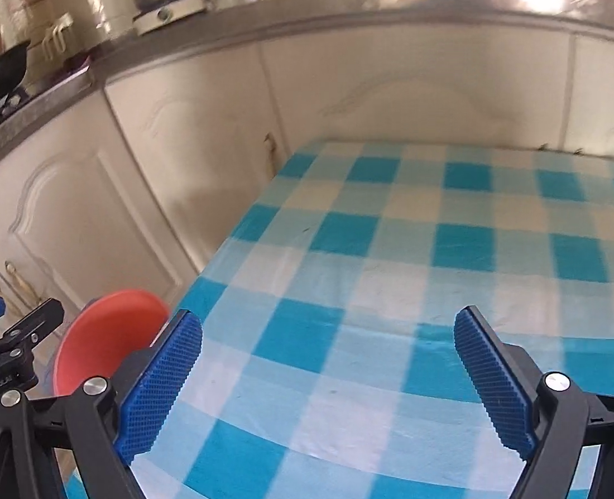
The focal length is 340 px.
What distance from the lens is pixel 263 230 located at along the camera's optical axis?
13.94 inches

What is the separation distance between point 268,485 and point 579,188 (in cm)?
40.4

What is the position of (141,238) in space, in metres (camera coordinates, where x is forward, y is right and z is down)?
(0.778, -0.408, -0.020)

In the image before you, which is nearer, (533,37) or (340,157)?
(533,37)

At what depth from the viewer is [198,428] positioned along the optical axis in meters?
0.211

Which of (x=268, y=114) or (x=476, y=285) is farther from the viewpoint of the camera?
(x=268, y=114)

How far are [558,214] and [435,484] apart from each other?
0.273 meters

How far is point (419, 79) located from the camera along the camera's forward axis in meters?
0.363

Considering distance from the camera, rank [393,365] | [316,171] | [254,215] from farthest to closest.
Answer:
[316,171] > [254,215] > [393,365]

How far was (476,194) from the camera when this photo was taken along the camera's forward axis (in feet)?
1.060

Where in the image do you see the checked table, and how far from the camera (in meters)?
(441, 240), 0.291 meters

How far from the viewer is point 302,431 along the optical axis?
19.8cm

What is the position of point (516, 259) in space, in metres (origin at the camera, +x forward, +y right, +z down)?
(0.253, 0.176, 0.011)

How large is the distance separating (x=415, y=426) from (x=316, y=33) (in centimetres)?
42.5

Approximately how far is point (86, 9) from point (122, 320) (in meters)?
0.906

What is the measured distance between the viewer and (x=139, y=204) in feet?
2.477

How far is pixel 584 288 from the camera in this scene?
211mm

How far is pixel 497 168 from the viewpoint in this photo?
34.6cm
